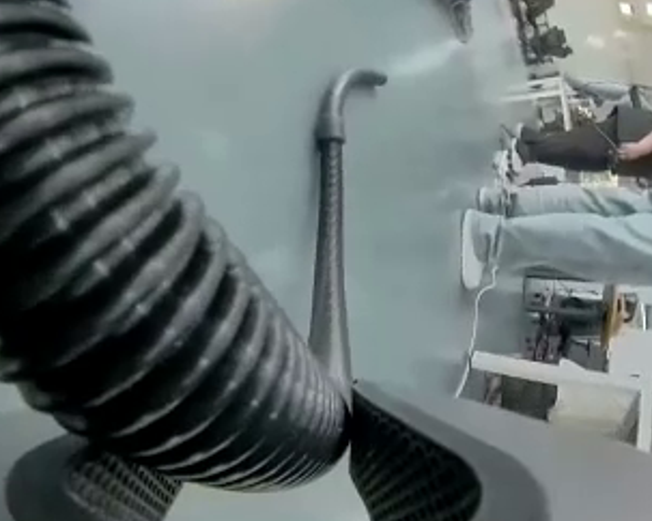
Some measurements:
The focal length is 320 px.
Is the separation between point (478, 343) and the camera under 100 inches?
yes
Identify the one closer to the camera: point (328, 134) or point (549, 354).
point (328, 134)
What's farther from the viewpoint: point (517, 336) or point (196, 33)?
point (517, 336)
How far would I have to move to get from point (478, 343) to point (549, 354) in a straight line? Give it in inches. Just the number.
118.5
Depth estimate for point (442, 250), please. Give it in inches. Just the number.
40.4
